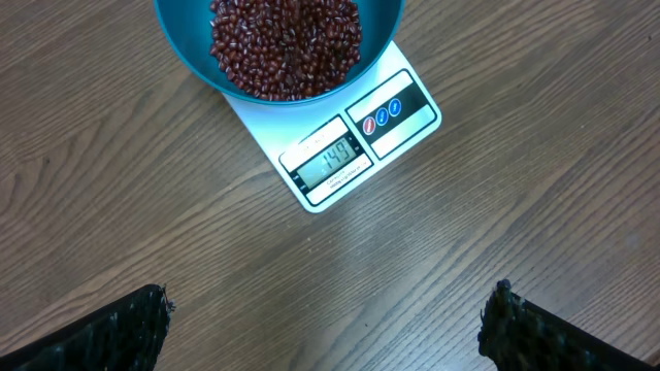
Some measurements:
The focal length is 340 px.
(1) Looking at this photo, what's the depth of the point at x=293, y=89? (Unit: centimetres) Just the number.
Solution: 26.3
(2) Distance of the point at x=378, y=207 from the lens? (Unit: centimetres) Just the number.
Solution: 31.9
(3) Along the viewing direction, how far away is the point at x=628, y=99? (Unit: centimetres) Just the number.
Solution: 32.7
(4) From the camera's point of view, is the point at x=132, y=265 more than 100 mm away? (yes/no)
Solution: yes
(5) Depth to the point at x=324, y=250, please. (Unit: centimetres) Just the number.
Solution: 31.6
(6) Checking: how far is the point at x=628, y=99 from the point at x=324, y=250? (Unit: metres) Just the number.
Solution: 0.334
